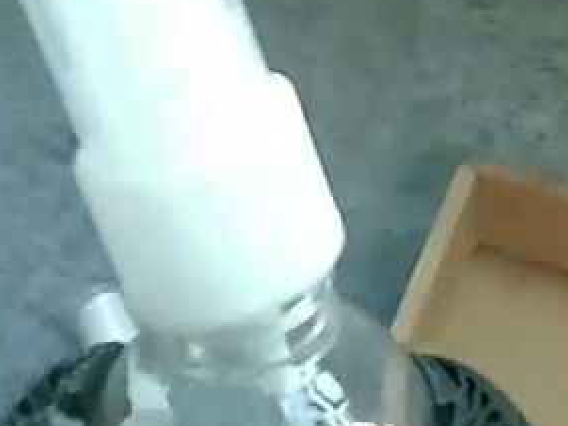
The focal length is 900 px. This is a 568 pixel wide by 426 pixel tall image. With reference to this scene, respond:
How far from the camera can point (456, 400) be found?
106 mm

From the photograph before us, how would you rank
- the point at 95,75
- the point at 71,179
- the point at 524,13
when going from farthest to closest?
1. the point at 524,13
2. the point at 71,179
3. the point at 95,75

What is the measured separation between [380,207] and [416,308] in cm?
6.8

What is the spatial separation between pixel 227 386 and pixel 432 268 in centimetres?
16.1

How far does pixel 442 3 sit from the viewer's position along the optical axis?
13.85 inches

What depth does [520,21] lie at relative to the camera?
1.127 feet

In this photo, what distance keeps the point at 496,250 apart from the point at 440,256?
0.046 metres

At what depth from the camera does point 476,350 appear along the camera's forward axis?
0.274 metres

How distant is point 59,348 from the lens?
0.289m

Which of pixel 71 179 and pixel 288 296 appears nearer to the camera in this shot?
pixel 288 296

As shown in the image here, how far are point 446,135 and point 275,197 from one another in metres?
0.238

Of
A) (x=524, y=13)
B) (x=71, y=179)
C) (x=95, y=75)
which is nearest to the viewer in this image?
(x=95, y=75)

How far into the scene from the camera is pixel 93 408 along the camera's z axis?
0.107 meters

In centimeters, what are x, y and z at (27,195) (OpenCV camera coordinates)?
(-9.1, -0.6, 32.0)

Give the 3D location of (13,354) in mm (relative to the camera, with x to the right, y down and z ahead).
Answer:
(-86, 45, 289)

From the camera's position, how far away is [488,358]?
273mm

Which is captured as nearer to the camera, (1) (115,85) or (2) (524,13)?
(1) (115,85)

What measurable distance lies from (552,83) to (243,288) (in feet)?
0.866

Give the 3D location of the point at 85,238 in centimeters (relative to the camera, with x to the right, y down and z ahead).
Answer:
(-6.8, 0.9, 30.9)

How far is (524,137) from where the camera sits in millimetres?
316

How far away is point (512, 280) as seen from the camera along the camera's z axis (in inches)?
11.20
